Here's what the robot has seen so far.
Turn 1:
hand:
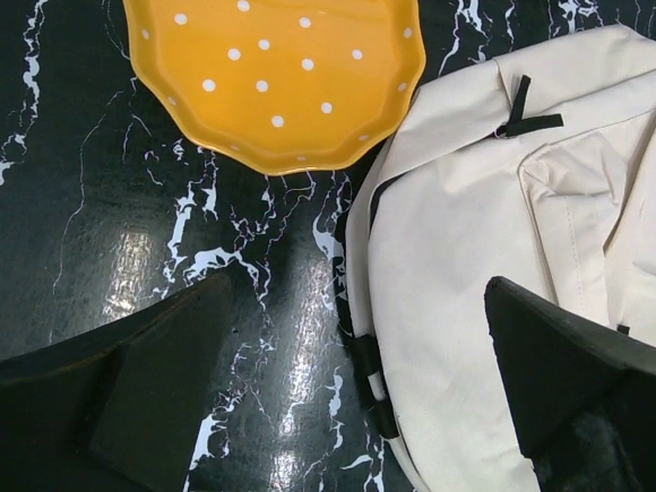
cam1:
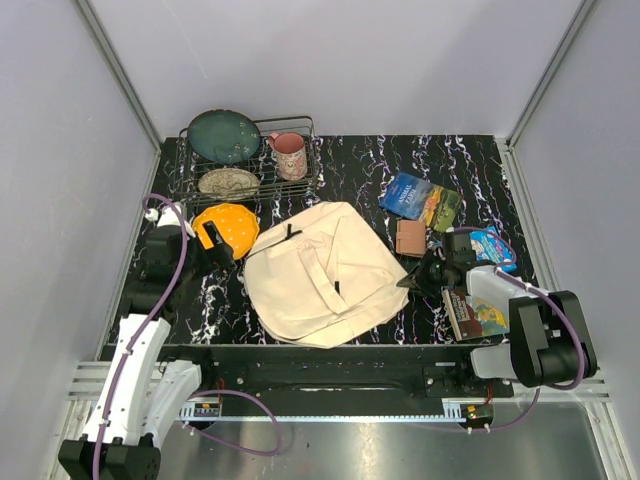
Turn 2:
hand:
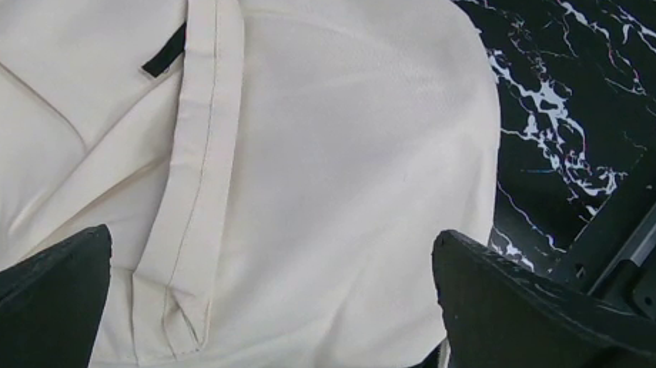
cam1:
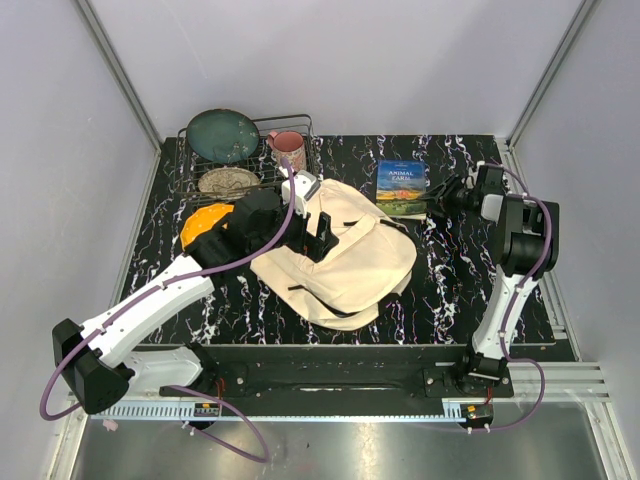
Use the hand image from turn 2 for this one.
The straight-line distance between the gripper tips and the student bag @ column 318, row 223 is 17.3 cm.
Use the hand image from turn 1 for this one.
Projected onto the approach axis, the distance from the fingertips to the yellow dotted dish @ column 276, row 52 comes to 20.4 cm.
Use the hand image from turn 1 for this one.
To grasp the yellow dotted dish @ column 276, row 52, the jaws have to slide left.
